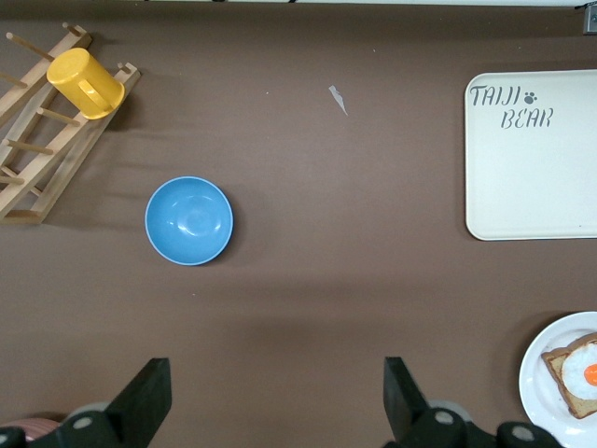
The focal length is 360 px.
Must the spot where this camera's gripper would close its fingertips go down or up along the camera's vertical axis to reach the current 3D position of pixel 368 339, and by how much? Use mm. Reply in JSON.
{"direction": "down", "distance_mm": 121}

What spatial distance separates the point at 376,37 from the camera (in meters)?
0.575

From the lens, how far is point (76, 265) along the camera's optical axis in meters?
0.604

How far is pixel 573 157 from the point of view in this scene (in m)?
0.572

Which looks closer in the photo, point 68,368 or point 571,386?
point 571,386

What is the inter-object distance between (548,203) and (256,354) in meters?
0.535

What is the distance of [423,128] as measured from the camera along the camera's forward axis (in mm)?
579

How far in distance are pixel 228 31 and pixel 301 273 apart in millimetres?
410

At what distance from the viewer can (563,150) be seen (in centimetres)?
57.2

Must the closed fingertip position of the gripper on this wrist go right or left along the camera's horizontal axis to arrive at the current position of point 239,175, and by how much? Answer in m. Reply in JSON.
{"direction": "left", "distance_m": 0.091}

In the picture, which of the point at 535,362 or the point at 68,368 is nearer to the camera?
the point at 535,362

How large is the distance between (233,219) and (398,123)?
1.014ft

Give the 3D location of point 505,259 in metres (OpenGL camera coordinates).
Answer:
(0.331, -0.052, -0.583)

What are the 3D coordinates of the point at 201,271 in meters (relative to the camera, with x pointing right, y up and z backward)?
(-0.165, -0.071, -0.598)

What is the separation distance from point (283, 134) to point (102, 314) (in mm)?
427

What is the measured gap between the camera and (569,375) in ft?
1.833

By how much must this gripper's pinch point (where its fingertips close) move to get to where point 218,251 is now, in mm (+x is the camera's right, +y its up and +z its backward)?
(-118, 26, -397)

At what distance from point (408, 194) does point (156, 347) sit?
0.489m

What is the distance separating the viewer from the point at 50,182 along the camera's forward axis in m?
0.583

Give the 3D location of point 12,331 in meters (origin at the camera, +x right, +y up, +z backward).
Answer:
(-0.493, -0.177, -0.612)

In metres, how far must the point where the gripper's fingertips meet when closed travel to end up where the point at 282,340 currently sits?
0.452

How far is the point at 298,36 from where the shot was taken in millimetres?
578

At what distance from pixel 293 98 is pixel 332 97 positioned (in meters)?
0.063

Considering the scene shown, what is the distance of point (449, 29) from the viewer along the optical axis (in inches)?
22.50
